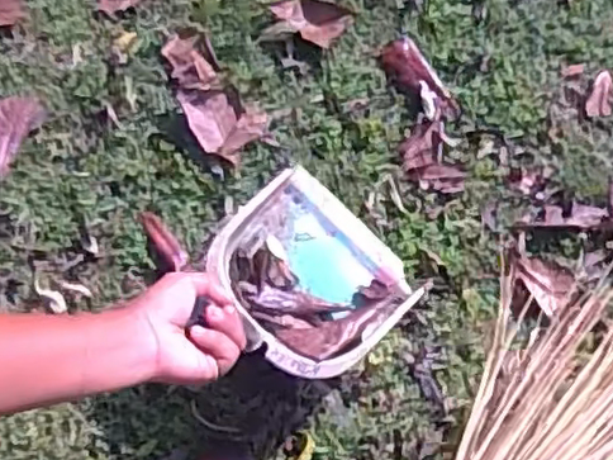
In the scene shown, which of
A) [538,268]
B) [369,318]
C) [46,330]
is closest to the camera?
[46,330]

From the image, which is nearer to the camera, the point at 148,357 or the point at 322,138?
the point at 148,357

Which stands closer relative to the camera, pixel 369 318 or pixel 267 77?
pixel 369 318

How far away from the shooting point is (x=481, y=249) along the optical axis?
1324mm

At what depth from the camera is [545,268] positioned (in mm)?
1311

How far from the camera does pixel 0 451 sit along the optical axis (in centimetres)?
121.3

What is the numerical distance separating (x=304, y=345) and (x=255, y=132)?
1.437 feet

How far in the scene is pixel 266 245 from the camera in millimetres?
1154

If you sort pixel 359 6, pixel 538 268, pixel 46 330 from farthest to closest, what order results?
pixel 359 6
pixel 538 268
pixel 46 330

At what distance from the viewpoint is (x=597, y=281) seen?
1297 mm

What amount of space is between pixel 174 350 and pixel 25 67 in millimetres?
1066

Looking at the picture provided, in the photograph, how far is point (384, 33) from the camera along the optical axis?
145.1 centimetres

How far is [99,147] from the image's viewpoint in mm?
1375

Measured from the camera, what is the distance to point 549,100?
141.8 centimetres

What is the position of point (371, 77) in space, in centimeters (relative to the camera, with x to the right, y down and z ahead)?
(11.6, -26.7, 142.1)

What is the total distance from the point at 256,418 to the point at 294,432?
6.3cm

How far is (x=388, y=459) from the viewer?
118.5 centimetres

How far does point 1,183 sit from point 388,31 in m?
0.723

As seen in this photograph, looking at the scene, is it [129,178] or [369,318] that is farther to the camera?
[129,178]

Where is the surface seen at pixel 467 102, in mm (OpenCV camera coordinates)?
(285, -225, 1413)

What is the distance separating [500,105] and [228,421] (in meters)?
0.721

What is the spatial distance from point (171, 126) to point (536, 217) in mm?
642

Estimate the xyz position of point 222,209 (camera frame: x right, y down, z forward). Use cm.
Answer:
(-14.1, -3.3, 134.3)
